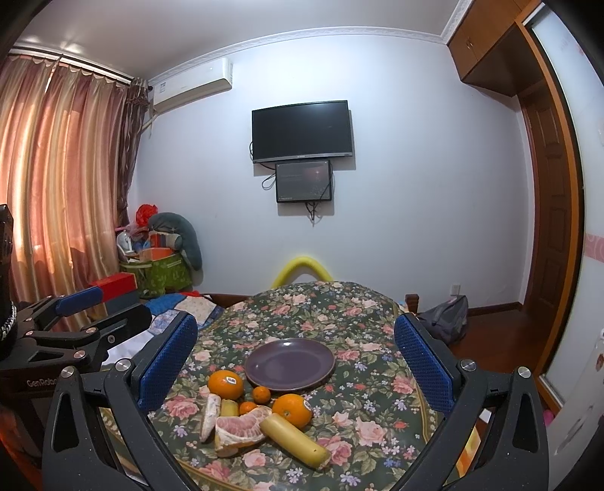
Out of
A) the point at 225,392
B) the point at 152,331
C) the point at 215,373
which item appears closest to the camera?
the point at 225,392

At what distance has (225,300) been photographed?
1217mm

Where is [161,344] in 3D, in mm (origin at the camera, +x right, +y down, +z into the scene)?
(-57, 40, 82)

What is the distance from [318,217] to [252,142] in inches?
29.64

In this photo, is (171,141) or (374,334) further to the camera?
(171,141)

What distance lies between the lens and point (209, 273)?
76.06 inches

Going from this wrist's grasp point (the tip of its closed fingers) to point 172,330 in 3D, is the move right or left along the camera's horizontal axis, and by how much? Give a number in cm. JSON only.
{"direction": "left", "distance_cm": 5.6}

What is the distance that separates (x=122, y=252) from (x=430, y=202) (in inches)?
97.89

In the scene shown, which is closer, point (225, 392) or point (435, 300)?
point (225, 392)

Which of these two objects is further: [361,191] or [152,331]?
[361,191]

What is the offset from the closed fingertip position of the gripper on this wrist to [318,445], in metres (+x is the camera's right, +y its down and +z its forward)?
(0.030, 0.223, 0.102)

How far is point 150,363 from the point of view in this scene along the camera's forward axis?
0.07 meters

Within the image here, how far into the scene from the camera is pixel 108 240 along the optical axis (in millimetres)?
1490

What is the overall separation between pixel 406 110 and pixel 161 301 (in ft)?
6.86

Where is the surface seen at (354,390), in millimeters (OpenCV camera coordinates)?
(115, 268, 380)

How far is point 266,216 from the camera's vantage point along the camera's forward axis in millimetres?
1752

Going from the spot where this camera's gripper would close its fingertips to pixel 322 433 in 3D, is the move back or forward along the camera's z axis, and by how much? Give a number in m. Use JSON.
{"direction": "forward", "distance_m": 0.148}

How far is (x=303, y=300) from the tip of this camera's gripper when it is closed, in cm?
72.5

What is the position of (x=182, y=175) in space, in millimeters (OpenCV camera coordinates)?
(-990, -666, 1828)

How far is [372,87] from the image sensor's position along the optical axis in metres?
1.41

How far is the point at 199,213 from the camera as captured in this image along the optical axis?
1.85 meters

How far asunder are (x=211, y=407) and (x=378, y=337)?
1.549ft

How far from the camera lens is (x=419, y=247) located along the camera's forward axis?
1576 millimetres

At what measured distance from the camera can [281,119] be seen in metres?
1.52

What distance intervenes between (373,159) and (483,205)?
0.99 meters

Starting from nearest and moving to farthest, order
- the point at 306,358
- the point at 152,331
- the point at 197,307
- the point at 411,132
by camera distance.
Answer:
the point at 306,358
the point at 152,331
the point at 197,307
the point at 411,132

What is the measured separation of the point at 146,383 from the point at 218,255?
191.2 cm
